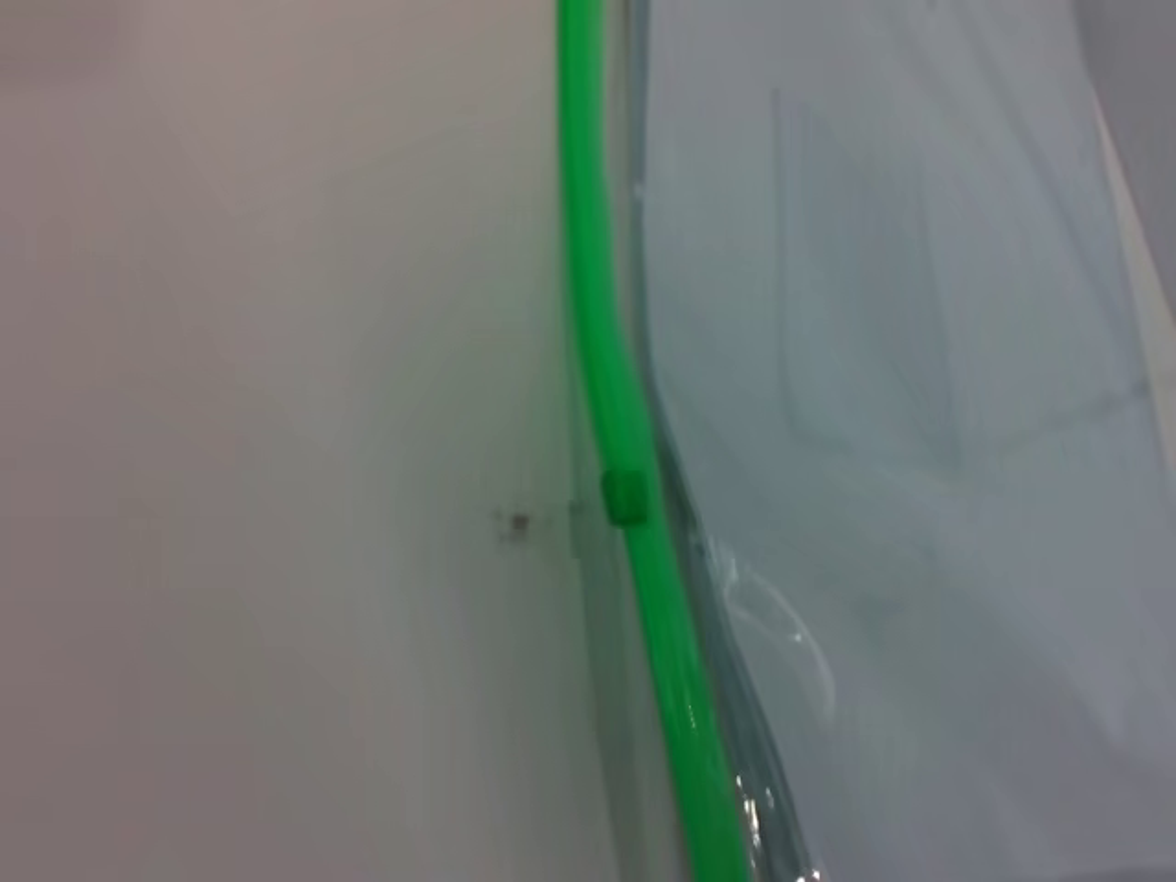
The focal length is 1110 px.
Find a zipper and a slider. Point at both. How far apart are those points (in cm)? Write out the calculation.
Zipper: at (598, 350), depth ≈ 22.6 cm
Slider: at (625, 495), depth ≈ 22.0 cm
Difference in the image plane ≈ 3.0 cm
Depth difference = 22.6 - 22.0 = 0.6 cm
Total distance = √(difference in the image plane² + depth difference²) = √(3.0² + 0.6²) = 3.1 cm
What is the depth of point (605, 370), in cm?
22.6
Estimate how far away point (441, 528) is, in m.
0.20
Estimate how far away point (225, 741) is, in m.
0.17
